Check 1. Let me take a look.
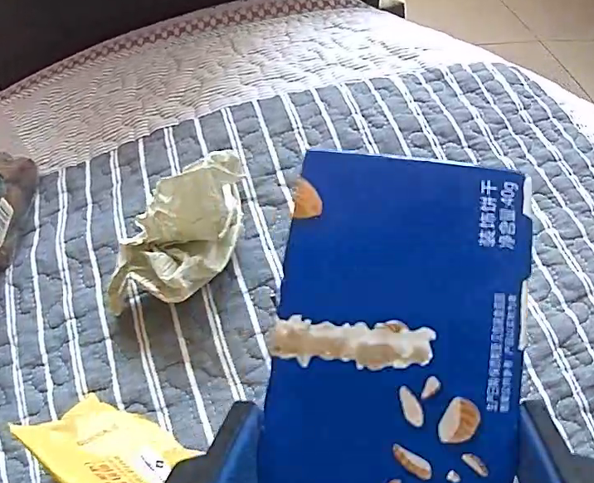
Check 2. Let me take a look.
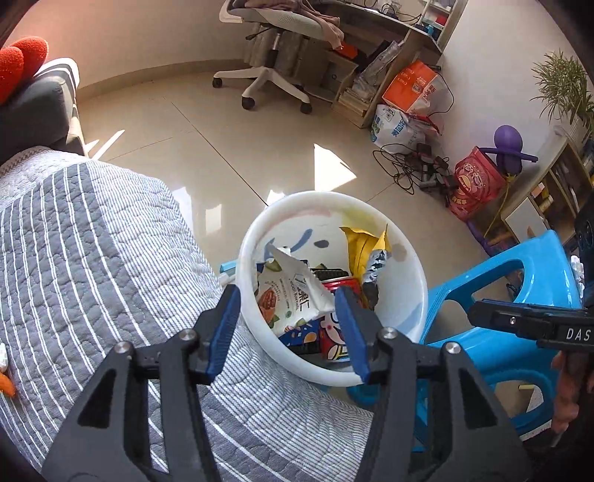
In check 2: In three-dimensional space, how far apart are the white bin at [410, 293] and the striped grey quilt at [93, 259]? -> 321 millimeters
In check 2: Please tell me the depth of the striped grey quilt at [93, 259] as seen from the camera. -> 157 millimeters
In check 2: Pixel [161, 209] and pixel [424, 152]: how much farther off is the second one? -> 789 millimeters
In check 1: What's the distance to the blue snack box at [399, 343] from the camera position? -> 110 millimeters
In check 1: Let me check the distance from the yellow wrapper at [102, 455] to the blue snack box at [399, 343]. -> 179 millimeters
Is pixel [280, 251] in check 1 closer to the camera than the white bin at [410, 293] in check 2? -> no
